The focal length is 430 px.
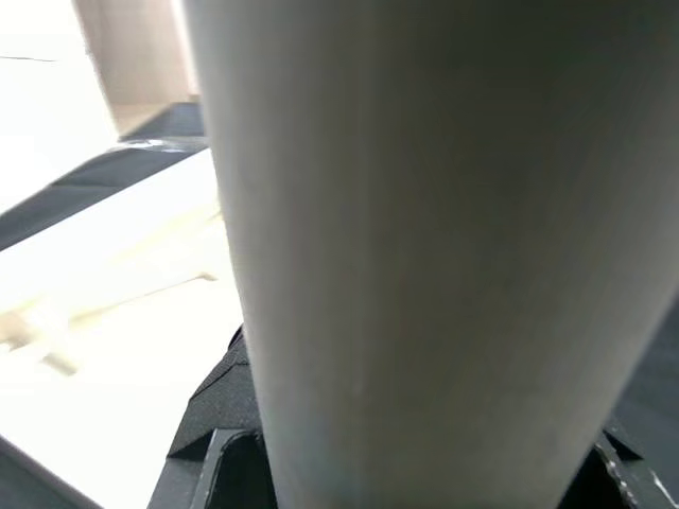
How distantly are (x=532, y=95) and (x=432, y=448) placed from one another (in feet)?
0.15

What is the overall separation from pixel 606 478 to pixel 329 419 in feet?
0.14

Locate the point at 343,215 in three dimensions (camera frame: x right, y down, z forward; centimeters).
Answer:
(0.0, -0.4, 4.5)

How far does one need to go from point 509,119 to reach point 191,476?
61 millimetres

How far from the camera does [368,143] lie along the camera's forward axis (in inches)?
1.63

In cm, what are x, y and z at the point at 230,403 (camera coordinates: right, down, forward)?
(-1.9, 2.4, 6.8)

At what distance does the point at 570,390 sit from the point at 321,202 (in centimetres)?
3.9

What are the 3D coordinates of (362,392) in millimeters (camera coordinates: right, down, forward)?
(2, 18, 55)

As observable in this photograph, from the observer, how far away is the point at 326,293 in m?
0.05

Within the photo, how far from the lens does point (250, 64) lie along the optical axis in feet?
0.14

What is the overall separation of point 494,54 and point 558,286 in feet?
0.08

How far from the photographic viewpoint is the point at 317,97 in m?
0.04

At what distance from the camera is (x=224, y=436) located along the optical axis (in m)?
0.06

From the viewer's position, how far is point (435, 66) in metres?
0.04

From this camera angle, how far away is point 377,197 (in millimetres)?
44

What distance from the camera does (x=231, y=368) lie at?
7.4 centimetres

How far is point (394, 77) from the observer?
3.9 cm

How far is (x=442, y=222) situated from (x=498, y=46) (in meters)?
0.02
